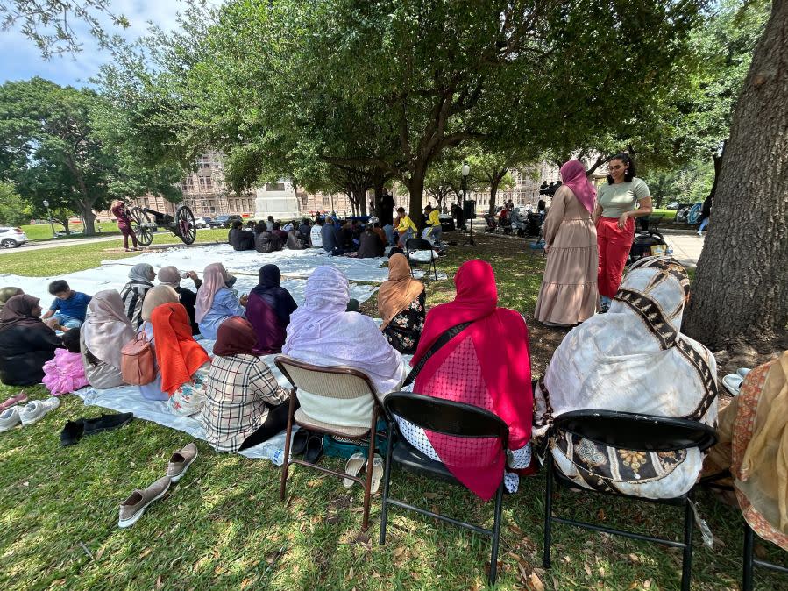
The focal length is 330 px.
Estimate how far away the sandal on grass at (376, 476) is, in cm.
228.7
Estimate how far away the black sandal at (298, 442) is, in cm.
250.4
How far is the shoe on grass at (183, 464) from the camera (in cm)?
241.6
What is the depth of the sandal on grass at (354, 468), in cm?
230.7
